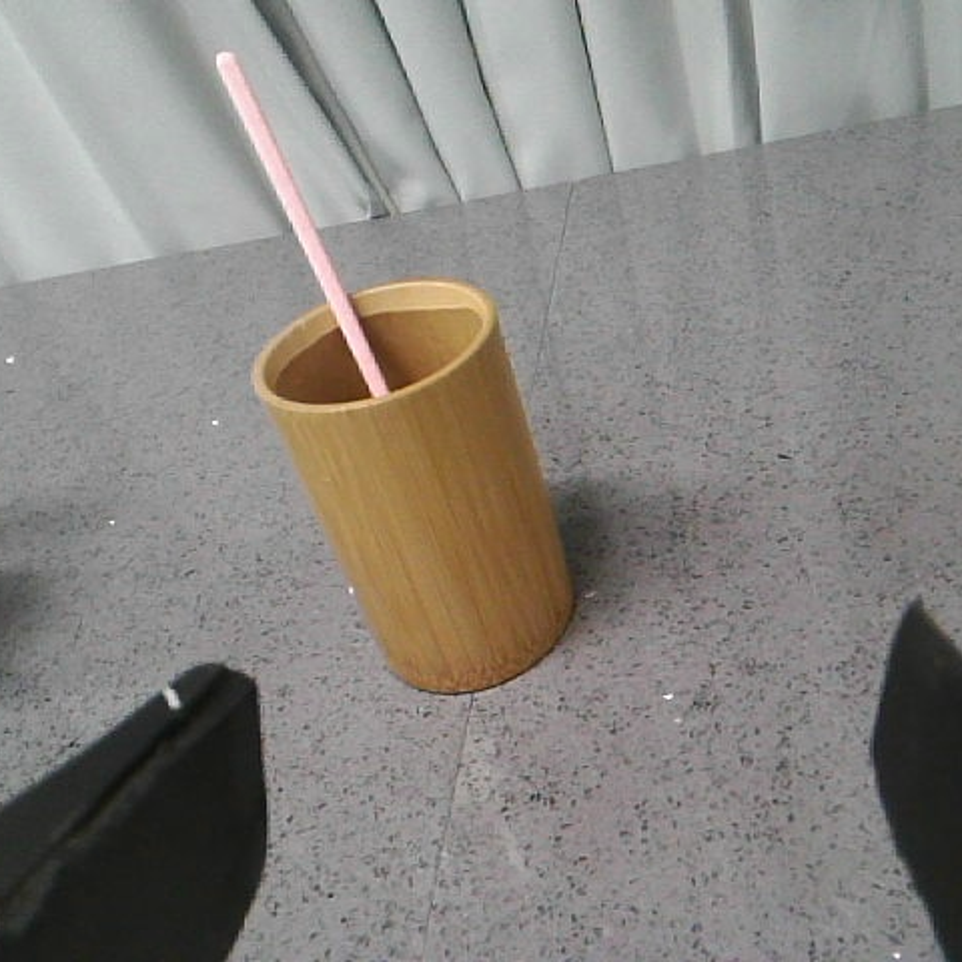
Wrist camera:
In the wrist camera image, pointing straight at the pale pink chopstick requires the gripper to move up.
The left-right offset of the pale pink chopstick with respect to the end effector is 103 millimetres left.
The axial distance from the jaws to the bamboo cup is 188 millimetres.
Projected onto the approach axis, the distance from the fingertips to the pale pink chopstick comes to 239 millimetres.
